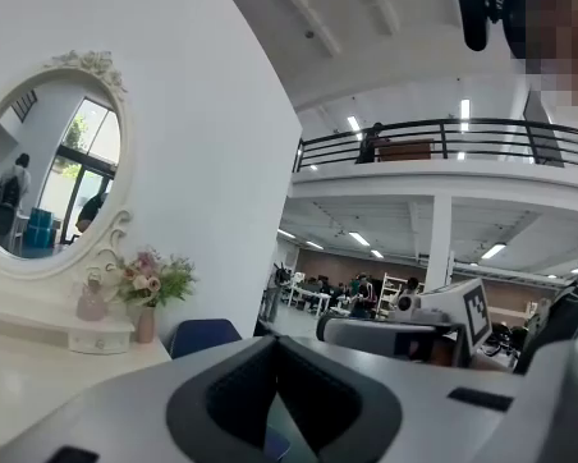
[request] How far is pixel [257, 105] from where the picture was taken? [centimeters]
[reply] Roughly 89.7 cm from the viewpoint.
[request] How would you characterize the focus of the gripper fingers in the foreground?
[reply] They are blurry and out of focus.
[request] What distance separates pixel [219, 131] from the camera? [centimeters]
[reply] Depth: 73.6 cm.
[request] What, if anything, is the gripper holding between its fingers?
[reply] Nothing appears to be held.
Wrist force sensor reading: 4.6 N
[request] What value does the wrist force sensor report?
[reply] 4.6 N
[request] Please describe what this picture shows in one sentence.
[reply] The picture shows a large, white-walled indoor workspace with an ornate white vanity and mirror on the left, a vase of flowers beside it, and an upper level with a black railing above a busy work area in the background.
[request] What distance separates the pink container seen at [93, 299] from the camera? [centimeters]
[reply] 38.4 cm.
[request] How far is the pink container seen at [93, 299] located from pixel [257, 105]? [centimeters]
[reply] It comes to 108.2 cm.
